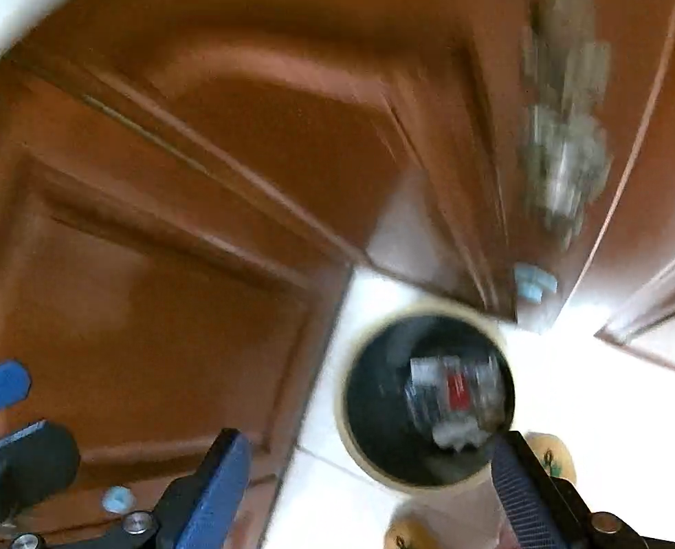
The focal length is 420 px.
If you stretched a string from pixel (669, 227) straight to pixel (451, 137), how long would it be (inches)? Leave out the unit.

4.2

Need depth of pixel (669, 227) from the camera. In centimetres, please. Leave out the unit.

14.6

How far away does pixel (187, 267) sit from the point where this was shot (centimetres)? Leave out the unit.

43.0

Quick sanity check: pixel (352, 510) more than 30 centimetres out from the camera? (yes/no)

yes

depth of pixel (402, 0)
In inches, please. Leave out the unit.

3.7

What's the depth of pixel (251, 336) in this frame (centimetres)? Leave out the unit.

56.2

